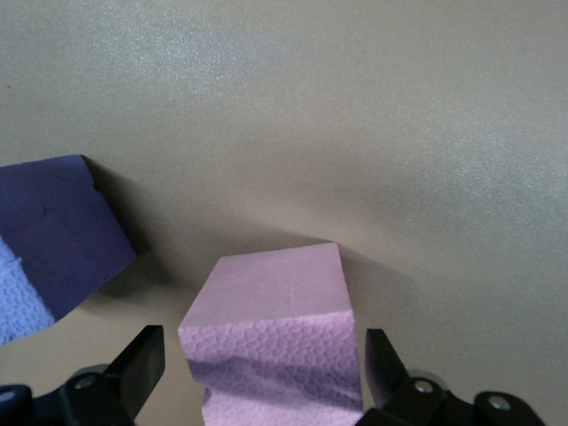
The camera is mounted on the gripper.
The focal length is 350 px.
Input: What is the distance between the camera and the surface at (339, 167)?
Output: About 15.9 cm from the camera.
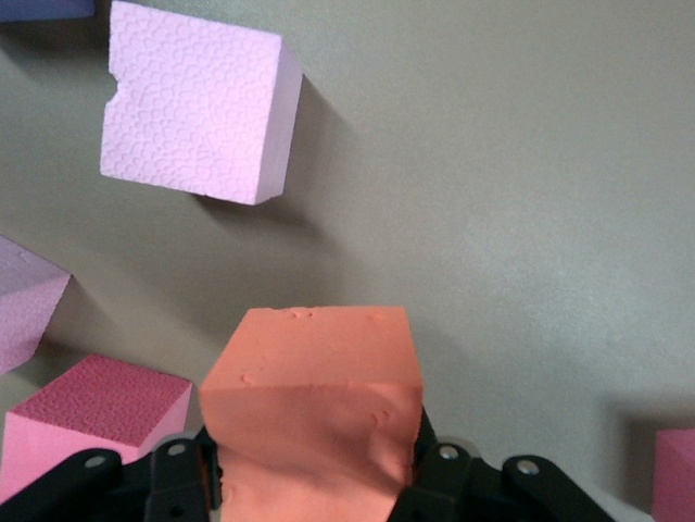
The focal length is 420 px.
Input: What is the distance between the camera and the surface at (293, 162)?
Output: About 21.3 cm from the camera.
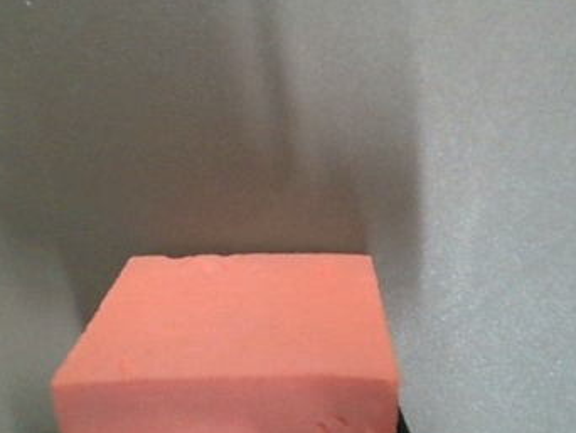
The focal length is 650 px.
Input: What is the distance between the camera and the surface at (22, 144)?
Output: About 16.6 cm from the camera.
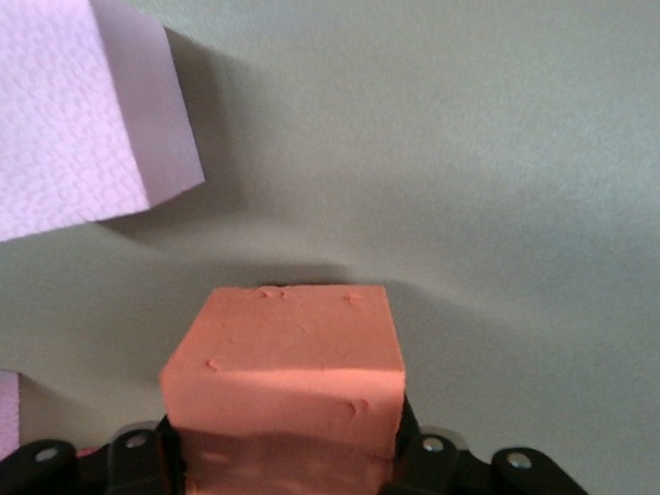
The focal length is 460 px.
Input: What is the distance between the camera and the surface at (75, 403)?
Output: About 21.0 cm from the camera.
